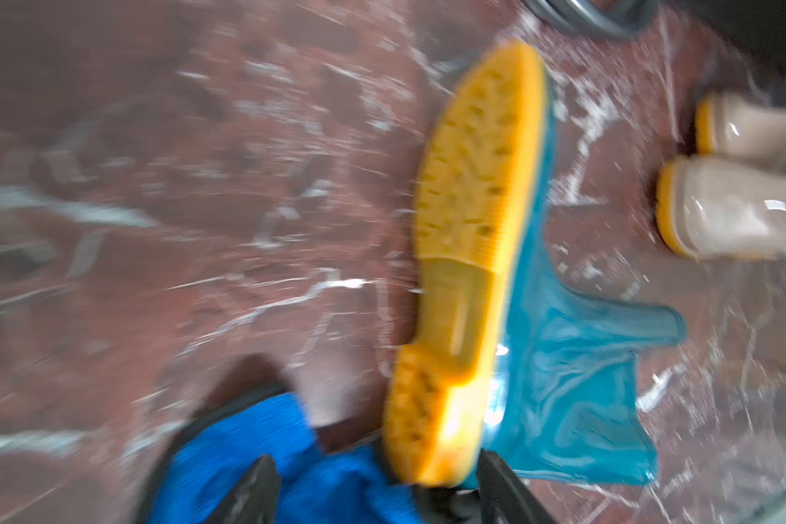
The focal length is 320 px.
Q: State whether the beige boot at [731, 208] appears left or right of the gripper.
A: right
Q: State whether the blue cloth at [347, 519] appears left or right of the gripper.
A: left
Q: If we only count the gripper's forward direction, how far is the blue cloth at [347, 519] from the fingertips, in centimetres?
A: 3.3 cm
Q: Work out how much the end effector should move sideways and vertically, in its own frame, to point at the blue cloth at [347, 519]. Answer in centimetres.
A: left 1.5 cm; down 8.7 cm
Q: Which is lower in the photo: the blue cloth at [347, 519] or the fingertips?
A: the blue cloth at [347, 519]
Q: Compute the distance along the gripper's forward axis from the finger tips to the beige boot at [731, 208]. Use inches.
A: 9.1 in
